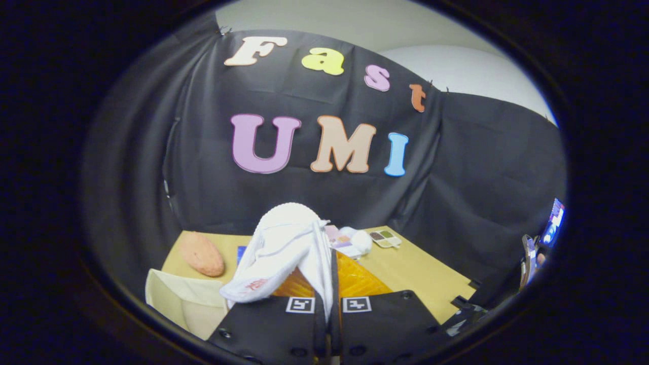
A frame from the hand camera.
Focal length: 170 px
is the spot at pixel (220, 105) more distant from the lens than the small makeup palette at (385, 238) Nope.
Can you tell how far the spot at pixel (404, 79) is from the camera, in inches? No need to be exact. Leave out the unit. 34
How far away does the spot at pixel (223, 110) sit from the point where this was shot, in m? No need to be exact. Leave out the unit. 0.58
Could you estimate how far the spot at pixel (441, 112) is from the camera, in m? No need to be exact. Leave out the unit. 1.04
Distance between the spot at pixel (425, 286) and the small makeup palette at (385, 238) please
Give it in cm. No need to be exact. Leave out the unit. 38
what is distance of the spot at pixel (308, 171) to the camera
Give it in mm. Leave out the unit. 824
